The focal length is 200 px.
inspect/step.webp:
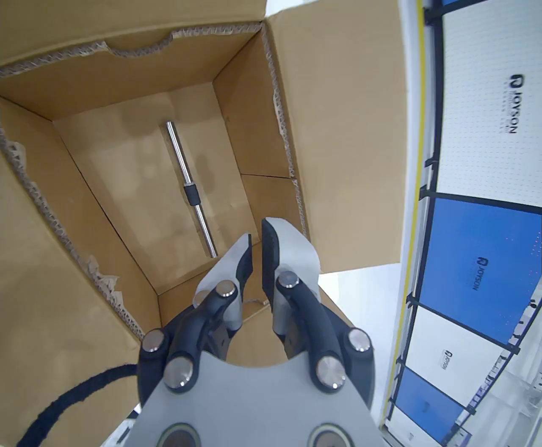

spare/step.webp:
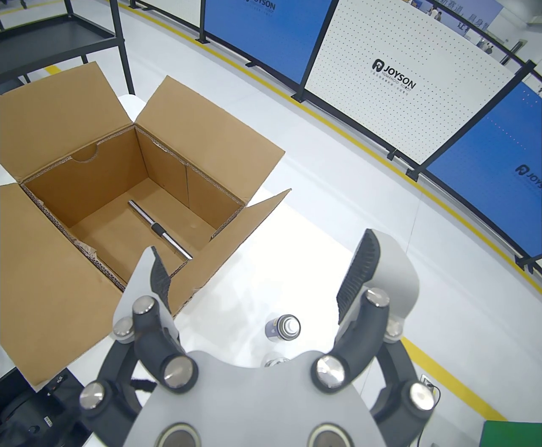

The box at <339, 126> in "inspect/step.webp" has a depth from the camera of 21.1 cm.
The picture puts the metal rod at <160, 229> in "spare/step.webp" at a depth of 46.1 cm.
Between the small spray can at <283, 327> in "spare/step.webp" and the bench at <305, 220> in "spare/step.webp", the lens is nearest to the small spray can.
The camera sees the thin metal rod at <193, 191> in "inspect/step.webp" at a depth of 32.6 cm.
